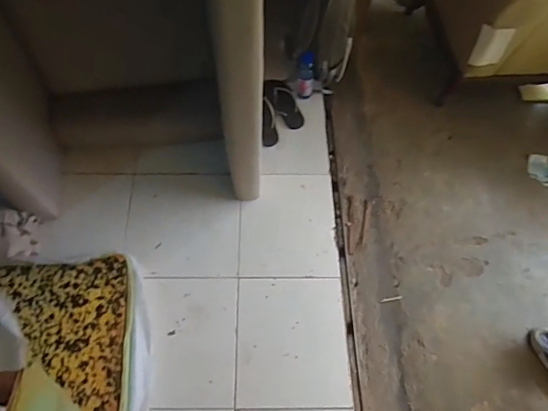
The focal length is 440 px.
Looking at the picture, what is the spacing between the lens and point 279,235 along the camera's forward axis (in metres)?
1.524

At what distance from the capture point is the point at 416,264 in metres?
1.487

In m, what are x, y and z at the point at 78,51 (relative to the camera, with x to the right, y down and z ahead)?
(-0.676, -0.532, 1.530)

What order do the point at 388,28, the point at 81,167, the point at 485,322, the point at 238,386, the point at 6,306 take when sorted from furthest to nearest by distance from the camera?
the point at 388,28 > the point at 81,167 > the point at 485,322 > the point at 238,386 > the point at 6,306

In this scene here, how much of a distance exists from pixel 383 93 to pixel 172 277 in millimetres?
1178

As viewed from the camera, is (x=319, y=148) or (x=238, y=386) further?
(x=319, y=148)

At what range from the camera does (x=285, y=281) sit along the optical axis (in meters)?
1.440

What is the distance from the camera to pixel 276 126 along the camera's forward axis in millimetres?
1663

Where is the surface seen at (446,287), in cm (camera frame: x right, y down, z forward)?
(59.0, 27.9, 151.0)

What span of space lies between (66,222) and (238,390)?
0.835 meters

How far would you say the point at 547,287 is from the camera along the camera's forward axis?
4.824ft

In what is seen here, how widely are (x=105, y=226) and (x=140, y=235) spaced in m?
0.230

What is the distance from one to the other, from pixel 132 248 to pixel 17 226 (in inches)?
14.05

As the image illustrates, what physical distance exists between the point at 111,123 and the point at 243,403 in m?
1.106

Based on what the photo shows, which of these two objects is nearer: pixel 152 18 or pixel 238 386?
pixel 238 386

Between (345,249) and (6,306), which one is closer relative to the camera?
(6,306)

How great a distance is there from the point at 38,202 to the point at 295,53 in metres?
1.053

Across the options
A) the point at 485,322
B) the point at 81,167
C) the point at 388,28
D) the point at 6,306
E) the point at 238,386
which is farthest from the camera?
the point at 388,28

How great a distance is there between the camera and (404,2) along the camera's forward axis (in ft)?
6.365

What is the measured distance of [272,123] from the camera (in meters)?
1.651

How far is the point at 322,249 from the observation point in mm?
1472

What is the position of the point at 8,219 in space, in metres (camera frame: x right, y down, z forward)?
(-0.839, 0.045, 1.397)

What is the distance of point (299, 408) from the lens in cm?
129.4
